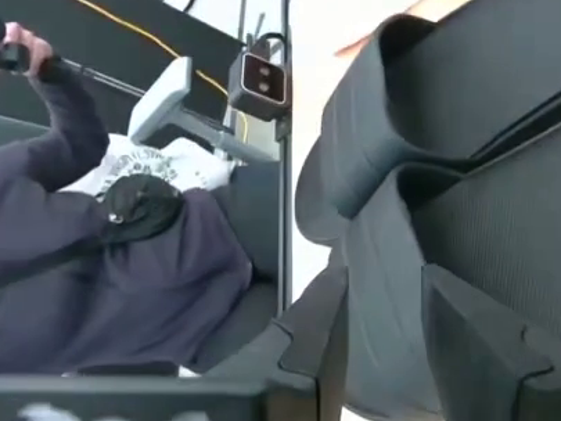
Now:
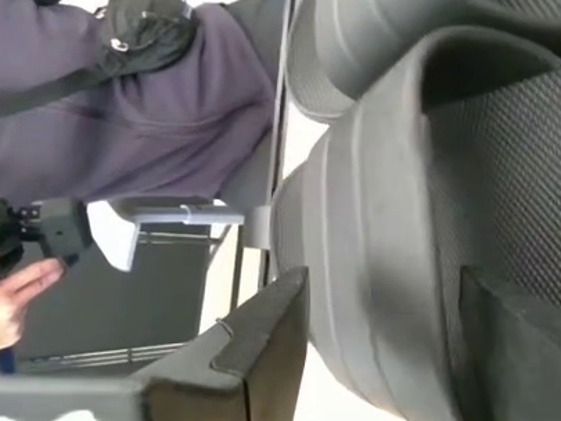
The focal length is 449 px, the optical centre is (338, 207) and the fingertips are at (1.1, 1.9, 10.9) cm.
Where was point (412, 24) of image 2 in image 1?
[385, 164]
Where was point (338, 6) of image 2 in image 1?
[338, 163]
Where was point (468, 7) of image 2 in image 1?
[411, 153]
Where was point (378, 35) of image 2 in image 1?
[367, 174]
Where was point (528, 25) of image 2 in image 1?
[443, 160]
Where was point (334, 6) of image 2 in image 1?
[335, 164]
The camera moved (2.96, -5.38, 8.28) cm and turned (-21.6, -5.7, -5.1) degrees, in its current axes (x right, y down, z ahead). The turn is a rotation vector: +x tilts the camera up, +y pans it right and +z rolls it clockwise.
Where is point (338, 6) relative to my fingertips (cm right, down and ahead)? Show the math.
In image 1: (338, 163)
Lens distortion: small
Without the rotation = (338, 163) rotated by (21.6, 5.7, 5.1) degrees = (399, -22)
Shift in x = 399 - 338 = 61 px
Pixels from centre = 399 - 338 = 61 px
Depth = (focal length * move right - pixels from centre * move ahead) / shift = (449 * 2.96 - 61 * 8.28) / 61 = (1329.04 - 505.08) / 61 = 823.96 / 61 = 13.5 cm
Right of the camera = (x - centre x) * depth / focal length = (338 - 338) * 13.5 / 449 = 0.0 cm
Down from the camera = (y - centre y) * depth / focal length = (6 - 207) * 13.5 / 449 = -6.0 cm
Offset = (right, down, depth) - fingertips = (0.0, -6.0, 13.5) - (1.1, 1.9, 10.9) = (-1.1, -7.9, 2.6) cm
Between the fingers? no
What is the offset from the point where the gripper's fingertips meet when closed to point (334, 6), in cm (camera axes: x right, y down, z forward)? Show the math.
In image 1: (335, 164)
Lens distortion: small
Without the rotation = (335, 164) rotated by (21.6, 5.7, 5.1) degrees = (395, -21)
Shift in x = 395 - 334 = 61 px
Pixels from centre = 395 - 338 = 57 px
Depth = (focal length * move right - pixels from centre * move ahead) / shift = (449 * 2.96 - 57 * 8.28) / 61 = (1329.04 - 471.96) / 61 = 857.08 / 61 = 14.1 cm
Right of the camera = (x - centre x) * depth / focal length = (334 - 338) * 14.1 / 449 = -0.1 cm
Down from the camera = (y - centre y) * depth / focal length = (6 - 207) * 14.1 / 449 = -6.3 cm
Offset = (right, down, depth) - fingertips = (-0.1, -6.3, 14.1) - (1.1, 1.9, 10.9) = (-1.2, -8.2, 3.2) cm
Between the fingers? no
